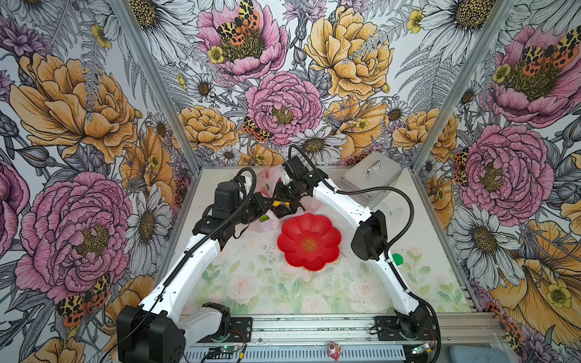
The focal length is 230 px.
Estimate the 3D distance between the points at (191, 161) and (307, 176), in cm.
79.3
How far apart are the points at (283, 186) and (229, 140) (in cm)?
47.7
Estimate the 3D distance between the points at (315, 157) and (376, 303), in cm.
74.5
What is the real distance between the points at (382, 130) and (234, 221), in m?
0.862
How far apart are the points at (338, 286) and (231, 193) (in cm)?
53.6
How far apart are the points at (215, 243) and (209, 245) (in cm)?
1.5
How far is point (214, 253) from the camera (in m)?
0.531
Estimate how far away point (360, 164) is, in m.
1.043
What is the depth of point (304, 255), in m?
0.924
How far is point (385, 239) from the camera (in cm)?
65.6
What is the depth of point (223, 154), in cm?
122.8
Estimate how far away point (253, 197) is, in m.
0.693
